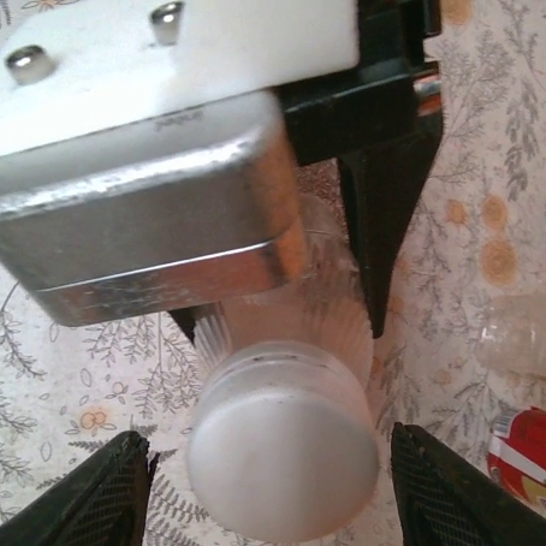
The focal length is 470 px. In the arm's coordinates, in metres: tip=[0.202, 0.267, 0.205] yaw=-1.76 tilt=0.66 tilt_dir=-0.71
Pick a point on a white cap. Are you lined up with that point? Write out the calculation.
White cap: at (284, 456)
Where the gripper would land if lowered vertically: (270, 449)
Offset right in the image ≈ 0.000 m
Offset up in the image ≈ 0.000 m
Image right, in the arm's axes = (cos(yaw), sin(yaw)) = (cos(-1.76), sin(-1.76)) = (-0.188, -0.982)
Image up, in the arm's axes = (-sin(yaw), cos(yaw)) = (0.982, -0.188)
Move = offset right * image right + offset up * image up = 0.000 * (-0.188, -0.982) + 0.000 * (0.982, -0.188) = (0.000, 0.000) m
Goal = tip + move = (0.202, 0.267) + (0.000, 0.000) = (0.202, 0.267) m
Distance to move = sqrt(0.000^2 + 0.000^2) = 0.000 m
Lined up (within 0.02 m)? 0.000 < 0.02, so yes
